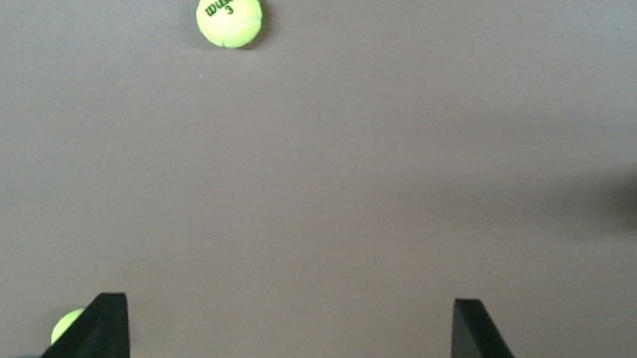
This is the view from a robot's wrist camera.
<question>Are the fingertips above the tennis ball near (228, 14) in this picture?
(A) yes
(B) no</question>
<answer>B</answer>
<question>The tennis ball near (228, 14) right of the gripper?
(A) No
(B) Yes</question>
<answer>A</answer>
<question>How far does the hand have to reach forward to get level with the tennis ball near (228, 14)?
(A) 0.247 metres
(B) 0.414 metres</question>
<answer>B</answer>
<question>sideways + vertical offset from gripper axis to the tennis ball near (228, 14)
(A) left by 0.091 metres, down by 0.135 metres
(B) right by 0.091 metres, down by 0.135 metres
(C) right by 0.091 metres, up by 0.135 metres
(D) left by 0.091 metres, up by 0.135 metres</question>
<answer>D</answer>
